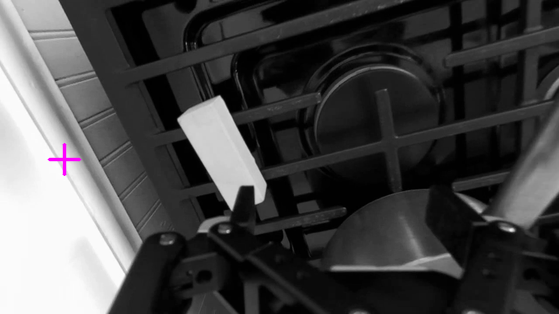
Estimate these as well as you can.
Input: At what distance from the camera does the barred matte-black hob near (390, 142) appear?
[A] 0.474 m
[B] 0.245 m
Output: [B] 0.245 m
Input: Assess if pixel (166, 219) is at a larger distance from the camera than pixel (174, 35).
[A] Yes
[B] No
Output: [A] Yes
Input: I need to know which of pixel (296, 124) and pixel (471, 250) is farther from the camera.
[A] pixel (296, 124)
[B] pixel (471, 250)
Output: [A] pixel (296, 124)
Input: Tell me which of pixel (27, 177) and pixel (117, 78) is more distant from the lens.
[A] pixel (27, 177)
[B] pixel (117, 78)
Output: [A] pixel (27, 177)
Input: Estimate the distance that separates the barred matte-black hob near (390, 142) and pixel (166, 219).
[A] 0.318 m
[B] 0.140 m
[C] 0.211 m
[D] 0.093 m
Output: [A] 0.318 m
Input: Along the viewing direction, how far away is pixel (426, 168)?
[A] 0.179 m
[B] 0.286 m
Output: [B] 0.286 m
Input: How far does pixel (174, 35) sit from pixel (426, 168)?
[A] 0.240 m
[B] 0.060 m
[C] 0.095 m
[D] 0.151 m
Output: [A] 0.240 m
